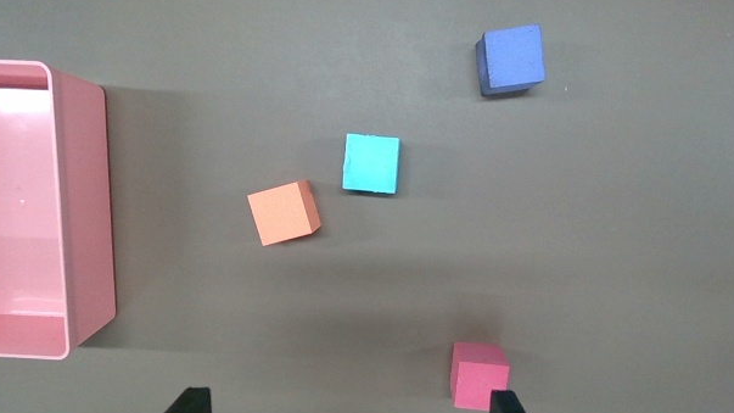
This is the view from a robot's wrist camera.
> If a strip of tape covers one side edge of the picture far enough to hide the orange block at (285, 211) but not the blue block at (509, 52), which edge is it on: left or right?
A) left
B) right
A) left
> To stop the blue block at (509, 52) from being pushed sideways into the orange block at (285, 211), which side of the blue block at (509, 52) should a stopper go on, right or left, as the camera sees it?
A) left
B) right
A) left
